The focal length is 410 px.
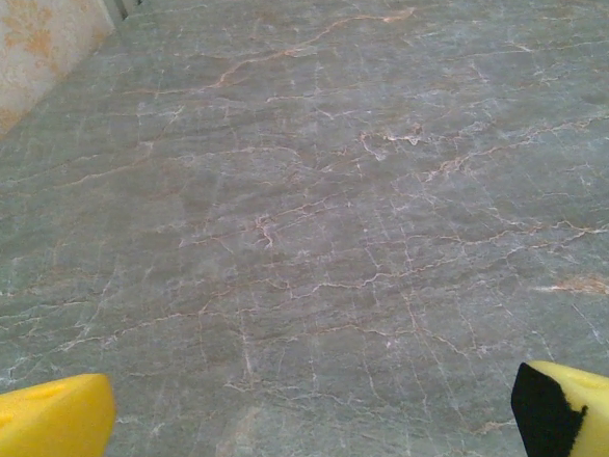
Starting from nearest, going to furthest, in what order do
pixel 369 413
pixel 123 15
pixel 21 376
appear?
pixel 369 413
pixel 21 376
pixel 123 15

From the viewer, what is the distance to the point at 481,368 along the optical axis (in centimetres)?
16.2

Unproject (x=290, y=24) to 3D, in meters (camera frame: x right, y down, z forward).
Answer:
(-0.013, -0.188, 0.376)

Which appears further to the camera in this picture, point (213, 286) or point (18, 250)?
point (18, 250)

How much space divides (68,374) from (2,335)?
4.6 centimetres

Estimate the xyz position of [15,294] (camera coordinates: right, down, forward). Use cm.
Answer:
(-15.1, 3.4, 21.2)

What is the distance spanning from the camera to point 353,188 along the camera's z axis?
23.4 centimetres

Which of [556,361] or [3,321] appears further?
[3,321]

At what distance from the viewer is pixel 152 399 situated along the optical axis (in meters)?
0.169

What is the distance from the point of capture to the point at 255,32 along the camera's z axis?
37.2 cm

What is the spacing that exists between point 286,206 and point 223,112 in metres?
0.108

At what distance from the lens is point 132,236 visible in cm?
22.9

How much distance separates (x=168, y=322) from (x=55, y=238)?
99 millimetres

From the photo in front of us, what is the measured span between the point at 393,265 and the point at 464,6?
28.9 centimetres

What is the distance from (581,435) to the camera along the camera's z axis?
0.232ft

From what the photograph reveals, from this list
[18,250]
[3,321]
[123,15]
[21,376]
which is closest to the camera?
[21,376]

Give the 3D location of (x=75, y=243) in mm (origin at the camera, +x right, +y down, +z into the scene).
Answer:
(-129, 9, 230)

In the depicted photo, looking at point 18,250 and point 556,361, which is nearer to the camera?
point 556,361

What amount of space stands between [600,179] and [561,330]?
0.330 feet

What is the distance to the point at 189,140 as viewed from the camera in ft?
0.914

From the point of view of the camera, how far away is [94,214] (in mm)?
244

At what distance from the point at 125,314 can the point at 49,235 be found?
0.082 meters

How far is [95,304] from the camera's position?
0.203m
